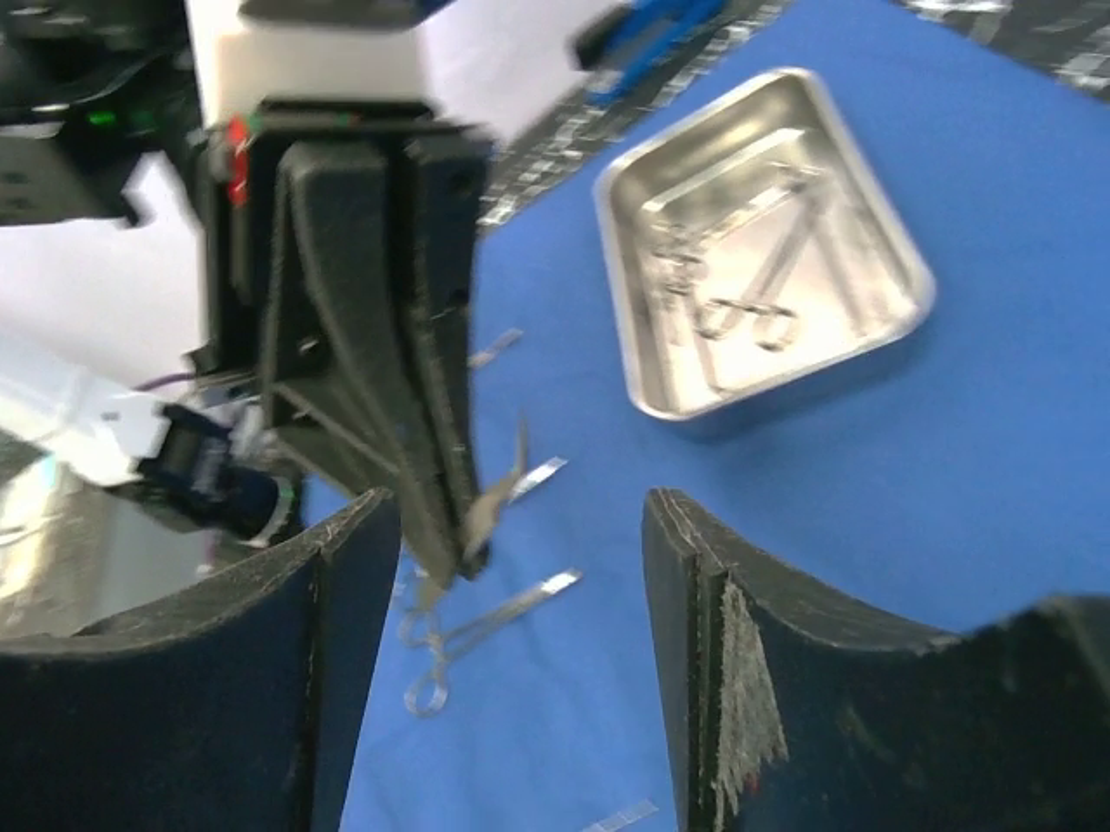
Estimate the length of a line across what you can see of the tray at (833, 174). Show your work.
Physical size ≈ 16.3 cm
Edges: (613, 292), (879, 187)
Apparent size = √((879 − 613)² + (292 − 187)²) = 286 px
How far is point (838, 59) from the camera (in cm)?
48.6
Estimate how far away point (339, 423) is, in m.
0.20
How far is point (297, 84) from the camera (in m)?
0.16
